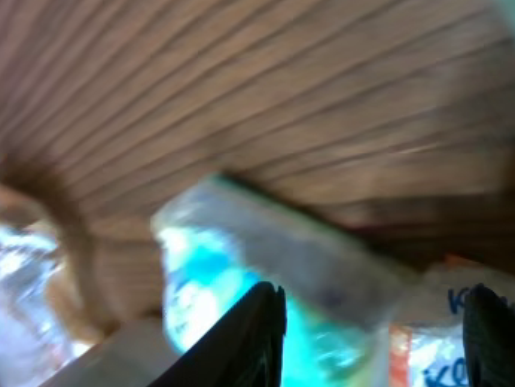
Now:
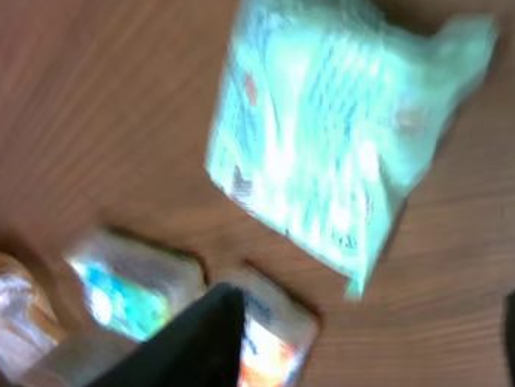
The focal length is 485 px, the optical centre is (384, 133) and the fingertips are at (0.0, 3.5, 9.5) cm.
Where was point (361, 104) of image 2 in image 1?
out of view
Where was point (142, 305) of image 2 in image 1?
[303, 341]
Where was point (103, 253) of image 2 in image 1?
[223, 218]
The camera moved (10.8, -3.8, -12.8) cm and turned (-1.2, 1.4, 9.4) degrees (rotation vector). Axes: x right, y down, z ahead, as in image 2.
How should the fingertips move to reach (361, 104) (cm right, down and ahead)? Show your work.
Match in image 1: out of view, so can't triangulate
Depth by eye ≈ 13.5 cm
Right of the camera = (x − centre x) × depth ÷ focal length = (361 − 384) × 13.5 ÷ 485 = -0.6 cm
Down from the camera = (y − centre y) × depth ÷ focal length = (104 − 133) × 13.5 ÷ 485 = -0.8 cm
From the fingertips = (right, down, depth) − fingertips = (-0.6, -0.8, 13.5) − (0.0, 3.5, 9.5) = (-0.6, -4.3, 4.0) cm
Would the fingertips close on that exact spot? no
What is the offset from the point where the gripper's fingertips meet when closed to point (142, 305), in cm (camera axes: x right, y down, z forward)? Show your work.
Match in image 1: (303, 341)
Lens distortion: small
With the camera's turn undone = (303, 341) rotated by (1.2, -1.4, -9.4) degrees = (326, 341)
Parallax in x = 326 − 142 = 184 px
Pixels from centre = 326 − 384 = -58 px
Depth = (focal length × move right − pixels from centre × move ahead) ÷ parallax = (485 × 10.8 − (-58) × (-12.8)) ÷ 184 = (5238 − 742.4) ÷ 184 = 4495.6 ÷ 184 = 24.4 cm
Right of the camera ≈ -12.3 cm
Down from the camera ≈ 8.8 cm
From the fingertips = (right, down, depth) − fingertips = (-12.3, 8.8, 24.4) − (0.0, 3.5, 9.5) = (-12.3, 5.3, 14.9) cm
Would the fingertips close on that exact spot? no
